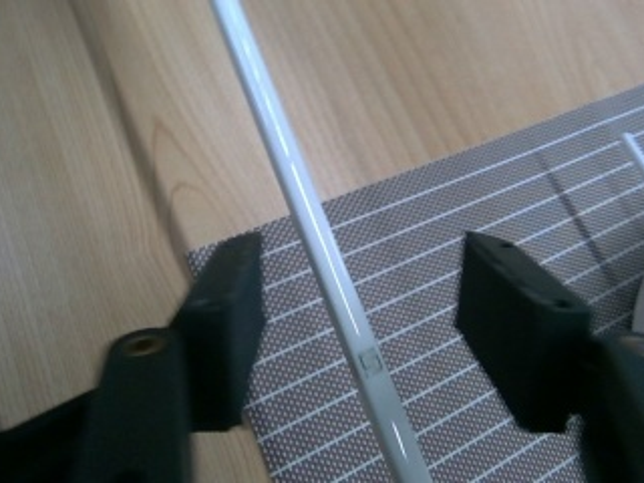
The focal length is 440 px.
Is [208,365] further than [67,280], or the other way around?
[67,280]

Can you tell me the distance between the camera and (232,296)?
0.074m

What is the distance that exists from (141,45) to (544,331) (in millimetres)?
199

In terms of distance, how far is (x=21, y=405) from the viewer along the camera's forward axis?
0.150 metres

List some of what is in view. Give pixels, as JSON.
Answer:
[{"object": "chopstick", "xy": [300, 202]}]

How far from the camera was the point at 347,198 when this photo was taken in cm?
19.3

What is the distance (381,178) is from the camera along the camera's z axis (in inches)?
7.82

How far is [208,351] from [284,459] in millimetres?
109

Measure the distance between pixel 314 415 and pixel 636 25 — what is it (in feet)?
0.940

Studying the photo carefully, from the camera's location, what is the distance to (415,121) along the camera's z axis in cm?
21.0

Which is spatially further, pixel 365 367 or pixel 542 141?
pixel 542 141

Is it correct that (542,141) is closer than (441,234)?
No

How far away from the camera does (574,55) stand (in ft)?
0.790

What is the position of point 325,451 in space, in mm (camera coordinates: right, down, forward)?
(1, 79, 164)

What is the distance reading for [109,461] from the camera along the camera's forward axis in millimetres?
47

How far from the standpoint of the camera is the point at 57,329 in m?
0.158

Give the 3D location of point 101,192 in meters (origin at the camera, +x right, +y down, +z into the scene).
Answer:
(-0.088, -0.020, 0.174)

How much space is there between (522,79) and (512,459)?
0.605 ft
